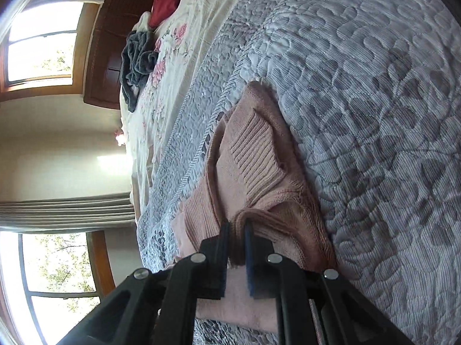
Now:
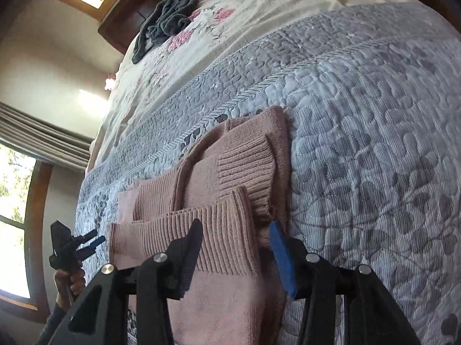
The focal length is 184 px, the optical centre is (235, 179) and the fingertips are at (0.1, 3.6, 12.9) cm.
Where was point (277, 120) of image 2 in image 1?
[257, 92]
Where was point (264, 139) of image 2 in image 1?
[253, 112]
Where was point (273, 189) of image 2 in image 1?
[277, 147]
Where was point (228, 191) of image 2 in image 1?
[247, 170]
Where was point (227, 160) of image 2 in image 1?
[236, 146]
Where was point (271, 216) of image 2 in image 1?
[283, 171]
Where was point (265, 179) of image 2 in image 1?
[267, 143]
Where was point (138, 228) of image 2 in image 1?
[194, 243]
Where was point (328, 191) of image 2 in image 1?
[323, 126]
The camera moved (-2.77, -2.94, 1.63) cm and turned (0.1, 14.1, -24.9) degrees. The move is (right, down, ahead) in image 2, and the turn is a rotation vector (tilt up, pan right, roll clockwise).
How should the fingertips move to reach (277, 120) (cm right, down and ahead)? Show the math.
Same point in image 1: (257, 92)
Lens distortion: too large to triangulate
Estimated depth ≈ 19.4 cm
Right of the camera ≈ 4.7 cm
Down from the camera ≈ -6.6 cm
From the fingertips = (right, down, depth) − fingertips = (4.7, -6.6, 19.4) − (0.1, 3.6, 12.9) = (4.6, -10.2, 6.5) cm
Would closing now pinch that exact spot? no
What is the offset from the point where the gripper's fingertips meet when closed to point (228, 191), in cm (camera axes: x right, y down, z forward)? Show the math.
Same point in image 1: (247, 170)
Lens distortion: small
Without the rotation = (247, 170) rotated by (-0.1, -14.1, 24.9) degrees = (205, 166)
Shift in y = 166 − 191 = -25 px
Pixels from centre = 166 − 179 = -13 px
Depth = (focal length × move down − pixels from centre × move ahead) / shift = (184 × (-2.94) − (-13) × 1.63) / (-25) = (-540.96 − (-21.19)) / (-25) = -519.77 / (-25) = 20.8 cm
Right of the camera = (x − centre x) × depth / focal length = (228 − 235) × 20.8 / 184 = -0.8 cm
Down from the camera = (y − centre y) × depth / focal length = (191 − 179) × 20.8 / 184 = 1.4 cm
From the fingertips = (right, down, depth) − fingertips = (-0.8, 1.4, 20.8) − (0.1, 3.6, 12.9) = (-0.9, -2.2, 7.9) cm
Would closing now pinch that exact spot? no
